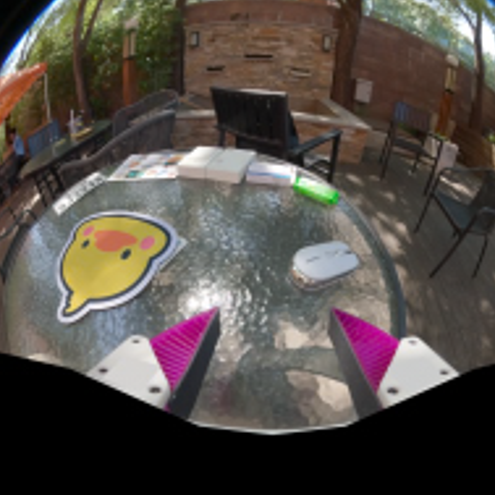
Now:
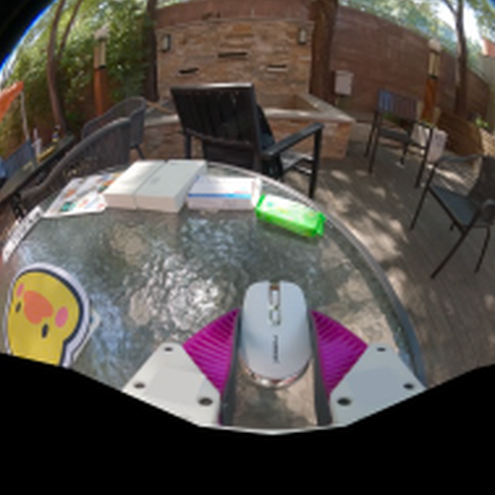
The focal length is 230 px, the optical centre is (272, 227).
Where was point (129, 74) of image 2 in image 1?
[157, 67]
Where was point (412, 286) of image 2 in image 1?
[412, 282]
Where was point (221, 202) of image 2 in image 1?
[270, 179]
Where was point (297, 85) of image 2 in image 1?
[319, 90]
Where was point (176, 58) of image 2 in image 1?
[204, 55]
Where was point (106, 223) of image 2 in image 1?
[176, 187]
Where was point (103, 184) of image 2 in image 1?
[168, 160]
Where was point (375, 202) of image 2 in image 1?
[384, 205]
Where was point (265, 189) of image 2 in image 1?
[299, 174]
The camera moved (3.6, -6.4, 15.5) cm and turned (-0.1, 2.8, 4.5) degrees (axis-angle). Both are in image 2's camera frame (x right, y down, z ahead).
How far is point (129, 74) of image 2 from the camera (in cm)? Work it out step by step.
Match in image 1: (157, 67)
Lens distortion: too large to triangulate
Estimated depth ≈ 233.3 cm
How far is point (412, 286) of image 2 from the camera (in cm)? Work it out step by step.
Match in image 1: (412, 282)
Lens distortion: too large to triangulate
Estimated depth ≈ 109.7 cm
